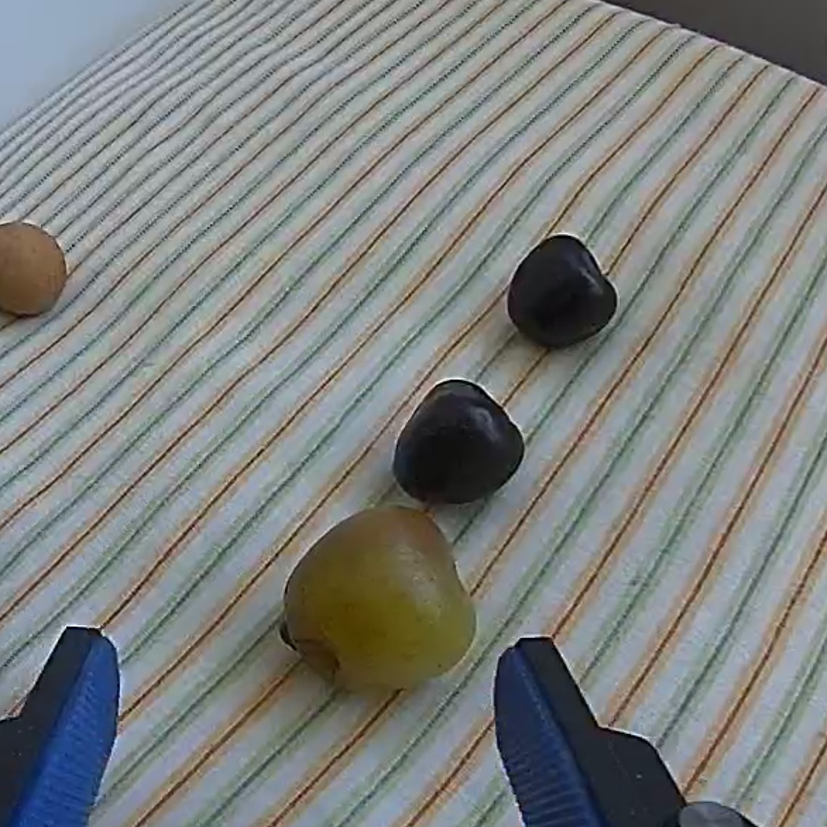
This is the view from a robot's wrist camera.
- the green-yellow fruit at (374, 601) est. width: 3.1 centimetres
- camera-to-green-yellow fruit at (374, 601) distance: 13.8 centimetres
